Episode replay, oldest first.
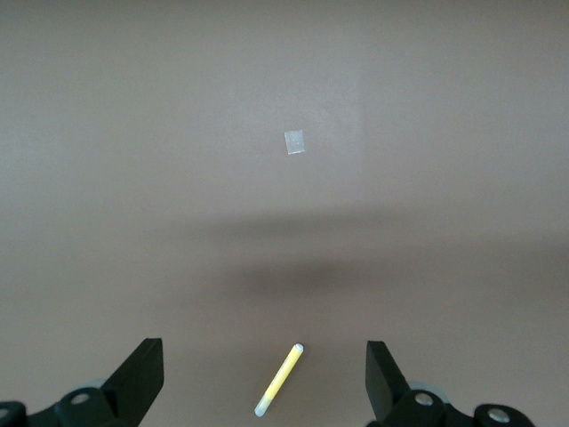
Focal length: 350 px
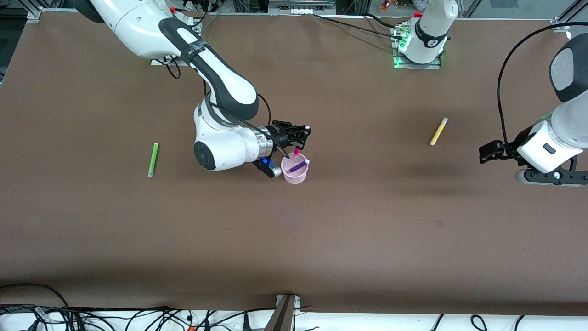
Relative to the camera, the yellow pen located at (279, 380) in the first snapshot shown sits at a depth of fifty-two centimetres.
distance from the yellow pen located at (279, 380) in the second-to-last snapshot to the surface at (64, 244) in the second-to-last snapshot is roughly thirty-eight centimetres
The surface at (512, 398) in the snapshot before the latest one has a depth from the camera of fifty-two centimetres.
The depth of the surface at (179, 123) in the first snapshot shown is forty-seven centimetres.
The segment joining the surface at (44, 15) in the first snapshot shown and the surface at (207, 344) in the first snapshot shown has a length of fifty-one centimetres.
